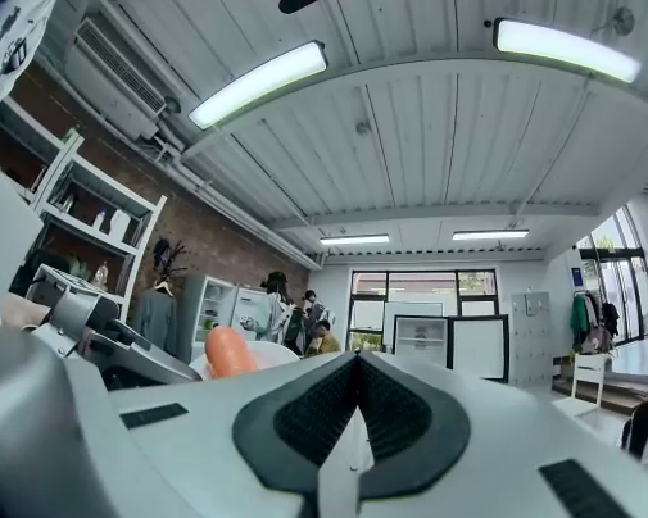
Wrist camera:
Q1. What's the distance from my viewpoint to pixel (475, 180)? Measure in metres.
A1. about 1.76 metres

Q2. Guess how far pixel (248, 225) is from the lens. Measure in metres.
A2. about 2.96 metres

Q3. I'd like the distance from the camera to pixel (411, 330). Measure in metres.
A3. about 1.42 metres

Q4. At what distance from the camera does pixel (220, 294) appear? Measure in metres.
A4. about 2.46 metres

